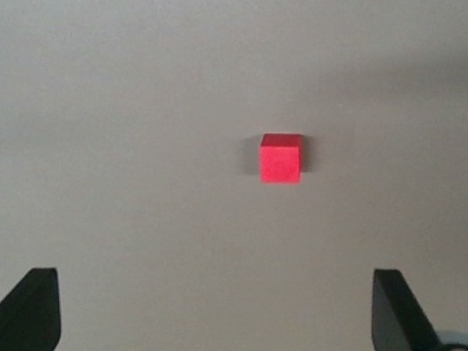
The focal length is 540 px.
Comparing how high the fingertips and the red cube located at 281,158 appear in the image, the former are lower.
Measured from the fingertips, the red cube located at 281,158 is 12 inches away.
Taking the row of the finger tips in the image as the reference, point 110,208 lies above it.
